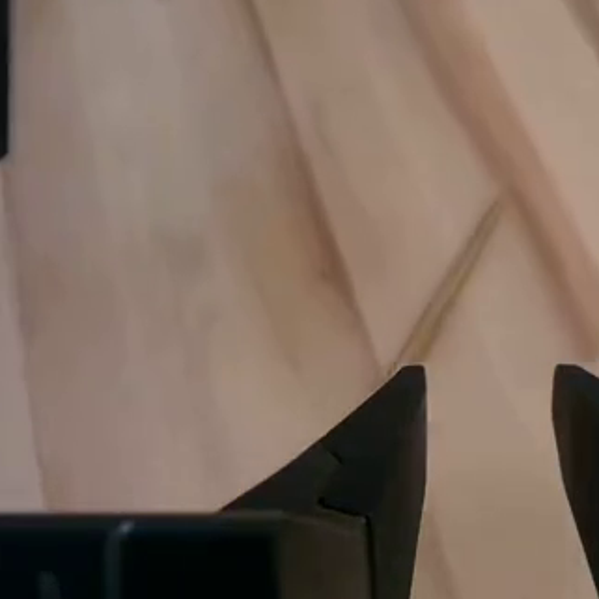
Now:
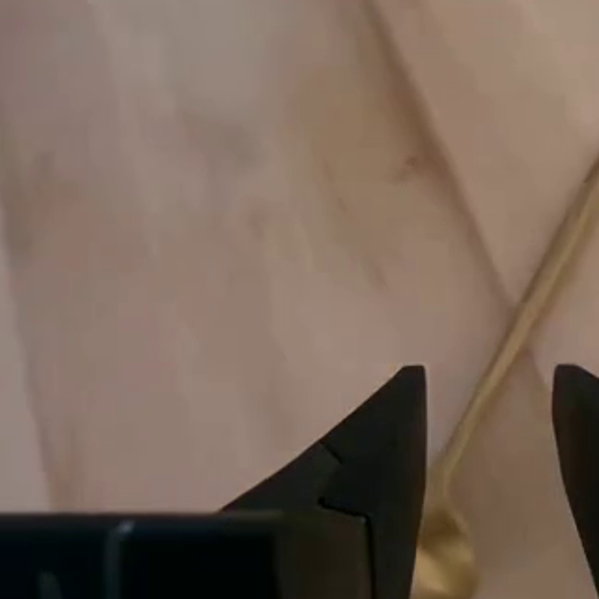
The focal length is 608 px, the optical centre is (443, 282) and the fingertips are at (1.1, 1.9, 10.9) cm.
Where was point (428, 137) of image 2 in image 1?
[332, 251]
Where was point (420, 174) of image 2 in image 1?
[325, 282]
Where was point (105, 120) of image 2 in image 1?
[98, 235]
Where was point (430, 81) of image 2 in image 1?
[336, 210]
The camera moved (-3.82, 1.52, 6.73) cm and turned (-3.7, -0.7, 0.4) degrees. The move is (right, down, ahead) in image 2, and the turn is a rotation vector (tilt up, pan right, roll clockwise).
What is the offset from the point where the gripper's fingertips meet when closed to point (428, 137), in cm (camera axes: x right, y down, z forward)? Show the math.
Same point in image 1: (332, 251)
Lens distortion: small
Corrected for the turn = (332, 251) rotated by (3.7, 0.7, -0.4) degrees = (339, 212)
Parallax in x = 339 - 428 = -89 px
Pixels from centre = 339 - 443 = -104 px
Depth = (focal length * move right - pixels from centre * move ahead) / parallax = (608 * (-3.82) - (-104) * 6.73) / (-89) = (-2322.56 - (-699.92)) / (-89) = -1622.64 / (-89) = 18.2 cm
Right of the camera = (x - centre x) * depth / focal length = (428 - 443) * 18.2 / 608 = -0.4 cm
Down from the camera = (y - centre y) * depth / focal length = (137 - 282) * 18.2 / 608 = -4.3 cm
Offset = (right, down, depth) - fingertips = (-0.4, -4.3, 18.2) - (1.1, 1.9, 10.9) = (-1.5, -6.2, 7.3) cm
If I closed now, would that point be between the fingertips? no
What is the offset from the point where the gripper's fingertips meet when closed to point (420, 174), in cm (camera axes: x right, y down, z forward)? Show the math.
Same point in image 1: (325, 282)
Lens distortion: small
Corrected for the turn = (325, 282) rotated by (3.7, 0.7, -0.4) degrees = (332, 244)
Parallax in x = 332 - 420 = -88 px
Pixels from centre = 332 - 443 = -111 px
Depth = (focal length * move right - pixels from centre * move ahead) / parallax = (608 * (-3.82) - (-111) * 6.73) / (-88) = (-2322.56 - (-747.03)) / (-88) = -1575.53 / (-88) = 17.9 cm
Right of the camera = (x - centre x) * depth / focal length = (420 - 443) * 17.9 / 608 = -0.7 cm
Down from the camera = (y - centre y) * depth / focal length = (174 - 282) * 17.9 / 608 = -3.2 cm
Offset = (right, down, depth) - fingertips = (-0.7, -3.2, 17.9) - (1.1, 1.9, 10.9) = (-1.8, -5.1, 7.0) cm
If I closed now, would that point be between the fingertips? no
